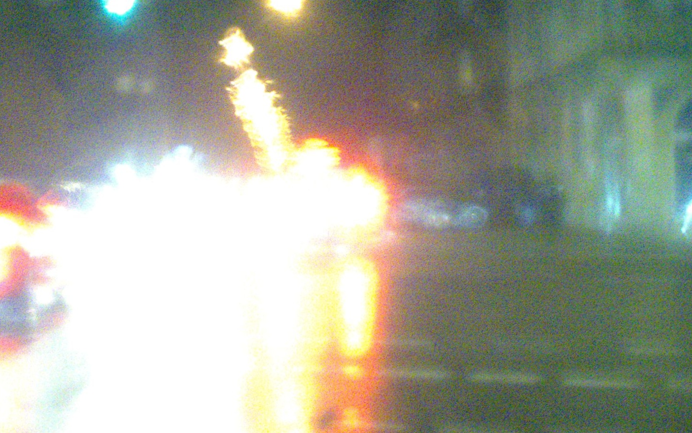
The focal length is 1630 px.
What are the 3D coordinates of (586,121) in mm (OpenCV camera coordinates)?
(7302, -2853, 49443)

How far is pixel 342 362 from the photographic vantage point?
11.9m

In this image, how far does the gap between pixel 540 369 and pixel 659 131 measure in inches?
1177

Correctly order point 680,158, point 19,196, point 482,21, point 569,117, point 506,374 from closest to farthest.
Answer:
point 506,374 < point 19,196 < point 680,158 < point 569,117 < point 482,21

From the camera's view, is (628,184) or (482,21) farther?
(482,21)

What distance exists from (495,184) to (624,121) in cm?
1403

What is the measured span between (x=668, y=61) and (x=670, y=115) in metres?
1.33

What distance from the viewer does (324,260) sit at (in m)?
32.8

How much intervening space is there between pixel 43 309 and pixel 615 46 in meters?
26.8

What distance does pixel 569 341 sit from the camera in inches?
505

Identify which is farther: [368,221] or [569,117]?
[569,117]

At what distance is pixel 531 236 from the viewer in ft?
131

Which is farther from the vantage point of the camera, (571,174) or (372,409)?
(571,174)

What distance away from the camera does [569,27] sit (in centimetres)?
5057

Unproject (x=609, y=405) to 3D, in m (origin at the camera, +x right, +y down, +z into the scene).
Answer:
(1.51, 1.08, 9.39)

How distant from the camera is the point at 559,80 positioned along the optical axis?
50.9 meters

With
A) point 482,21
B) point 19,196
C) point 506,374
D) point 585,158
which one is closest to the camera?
point 506,374

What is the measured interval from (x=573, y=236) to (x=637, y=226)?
211 cm

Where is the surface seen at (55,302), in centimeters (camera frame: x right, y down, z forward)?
(-290, 86, 1631)

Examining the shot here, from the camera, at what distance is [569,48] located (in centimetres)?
5049

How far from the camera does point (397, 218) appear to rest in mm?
50145

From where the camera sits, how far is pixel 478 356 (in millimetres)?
11958

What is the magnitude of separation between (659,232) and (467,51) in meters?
36.4
